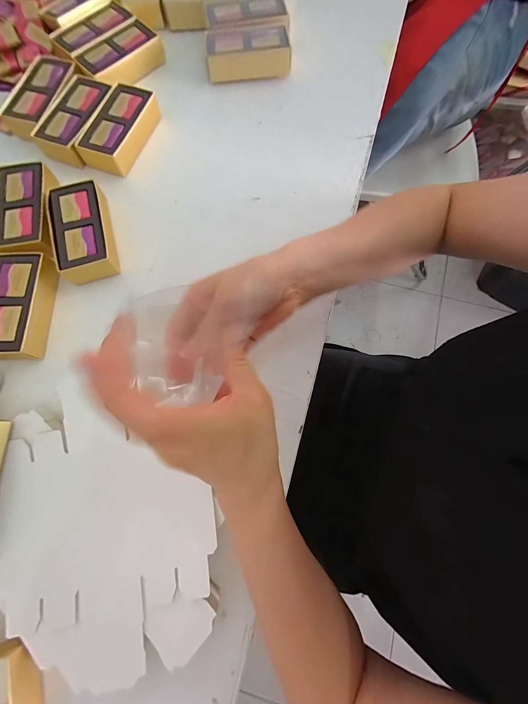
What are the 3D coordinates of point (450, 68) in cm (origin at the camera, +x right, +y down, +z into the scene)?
(35.1, -53.4, 55.1)

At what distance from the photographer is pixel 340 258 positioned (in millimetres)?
255

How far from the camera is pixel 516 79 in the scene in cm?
79.6

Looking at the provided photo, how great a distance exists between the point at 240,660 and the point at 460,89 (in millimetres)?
931

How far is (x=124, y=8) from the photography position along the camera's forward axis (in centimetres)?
42.3

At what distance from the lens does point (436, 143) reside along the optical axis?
2.486ft

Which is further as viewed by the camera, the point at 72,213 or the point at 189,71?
the point at 189,71

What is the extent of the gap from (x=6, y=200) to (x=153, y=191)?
164mm

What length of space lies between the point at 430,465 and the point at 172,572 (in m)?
0.313

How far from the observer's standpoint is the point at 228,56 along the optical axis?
0.397 meters

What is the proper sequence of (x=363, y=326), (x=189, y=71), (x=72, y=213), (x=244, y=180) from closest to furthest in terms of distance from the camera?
1. (x=72, y=213)
2. (x=244, y=180)
3. (x=189, y=71)
4. (x=363, y=326)

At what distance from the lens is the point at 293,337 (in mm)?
324

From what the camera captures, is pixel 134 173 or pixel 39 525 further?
pixel 134 173

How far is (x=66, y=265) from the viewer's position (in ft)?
1.042

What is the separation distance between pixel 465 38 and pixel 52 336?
32.70 inches

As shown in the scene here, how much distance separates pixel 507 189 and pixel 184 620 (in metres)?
0.440

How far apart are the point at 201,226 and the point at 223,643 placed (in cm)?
42.1

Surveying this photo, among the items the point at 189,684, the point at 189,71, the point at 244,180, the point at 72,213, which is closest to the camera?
the point at 189,684

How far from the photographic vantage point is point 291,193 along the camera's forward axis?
37.9 centimetres

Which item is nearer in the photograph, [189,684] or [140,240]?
[189,684]

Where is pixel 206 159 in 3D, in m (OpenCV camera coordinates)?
(-0.076, -0.252, 0.383)

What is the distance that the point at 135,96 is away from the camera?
14.98 inches

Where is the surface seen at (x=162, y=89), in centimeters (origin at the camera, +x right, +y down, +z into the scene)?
(-13.9, -36.0, 40.1)
